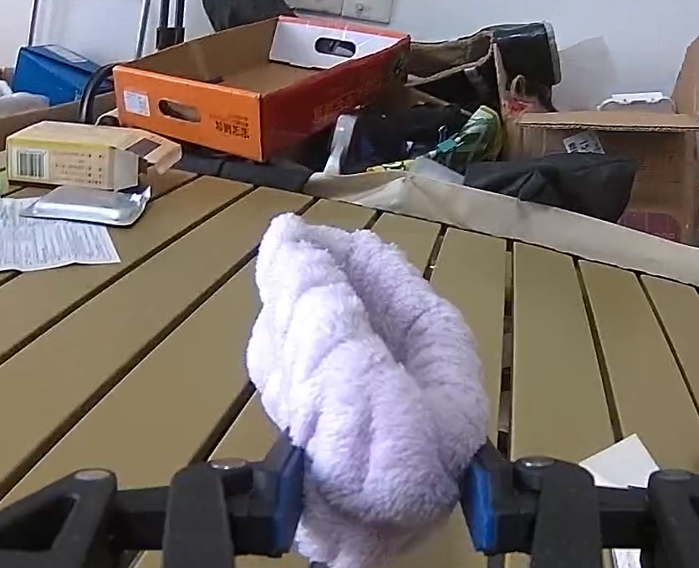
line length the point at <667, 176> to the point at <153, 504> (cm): 67.9
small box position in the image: <80, 155>
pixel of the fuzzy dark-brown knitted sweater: Not in this picture
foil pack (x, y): <89, 207>
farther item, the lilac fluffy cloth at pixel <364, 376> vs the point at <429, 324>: point at <429, 324>
